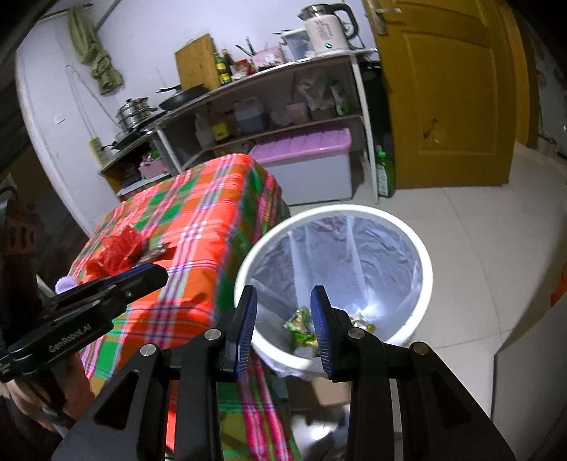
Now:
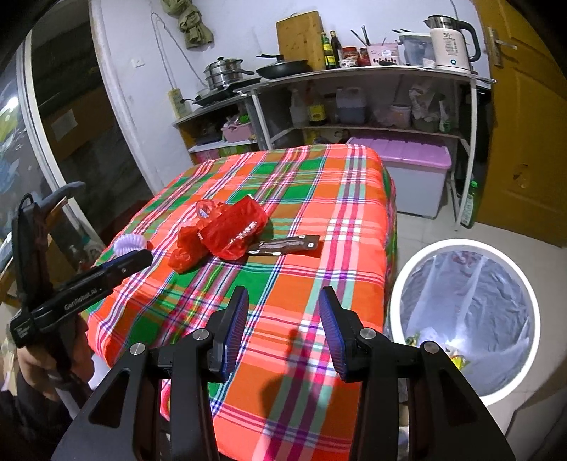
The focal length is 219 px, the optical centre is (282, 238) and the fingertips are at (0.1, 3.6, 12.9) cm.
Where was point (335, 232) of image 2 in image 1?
[186, 235]
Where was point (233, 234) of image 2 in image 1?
[122, 257]
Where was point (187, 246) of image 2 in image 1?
[96, 274]
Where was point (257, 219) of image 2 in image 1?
[137, 242]
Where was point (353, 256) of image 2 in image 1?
[192, 251]
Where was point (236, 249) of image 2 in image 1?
[125, 268]
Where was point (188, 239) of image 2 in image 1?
[94, 268]
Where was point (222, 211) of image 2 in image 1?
[113, 242]
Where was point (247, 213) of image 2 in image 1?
[130, 239]
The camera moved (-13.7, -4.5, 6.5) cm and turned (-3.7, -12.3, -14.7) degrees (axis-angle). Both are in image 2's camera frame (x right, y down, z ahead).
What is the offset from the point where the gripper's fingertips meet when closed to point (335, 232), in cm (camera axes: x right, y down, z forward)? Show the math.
Match in image 1: (186, 235)
Lens distortion: too large to triangulate
Estimated depth ≈ 27.0 cm
Right of the camera ≈ 6.8 cm
Down from the camera ≈ -0.8 cm
Offset = (right, down, depth) - fingertips = (6.8, -0.8, 27.0) - (0.1, 3.6, 12.9) = (6.7, -4.4, 14.1) cm
Would closing now pinch that exact spot? no
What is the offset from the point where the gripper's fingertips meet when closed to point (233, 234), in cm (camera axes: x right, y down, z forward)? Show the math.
Match in image 1: (122, 257)
Lens distortion: too large to triangulate
Estimated depth ≈ 28.7 cm
Right of the camera = (x - centre x) × depth / focal length = (233 - 282) × 28.7 / 219 = -6.4 cm
Down from the camera = (y - centre y) × depth / focal length = (234 - 238) × 28.7 / 219 = -0.5 cm
Offset = (right, down, depth) - fingertips = (-6.4, -0.5, 28.7) - (0.1, 3.6, 12.9) = (-6.5, -4.1, 15.8) cm
Would closing now pinch that exact spot? no
